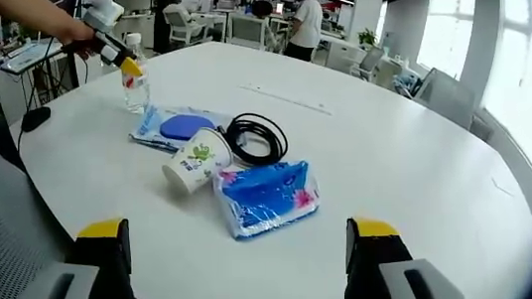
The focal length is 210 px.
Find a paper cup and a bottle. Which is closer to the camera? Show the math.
Paper cup: pixel (204, 155), depth ≈ 27.2 cm
Bottle: pixel (136, 84), depth ≈ 40.3 cm
Depths: 27.2 < 40.3
Closer to the camera: paper cup
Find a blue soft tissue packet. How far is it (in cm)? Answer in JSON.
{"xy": [264, 199], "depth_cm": 26.4}
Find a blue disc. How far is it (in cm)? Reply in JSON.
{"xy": [180, 127], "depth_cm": 39.4}
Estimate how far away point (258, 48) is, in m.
2.39
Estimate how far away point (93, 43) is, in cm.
31.2
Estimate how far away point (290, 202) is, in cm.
27.2
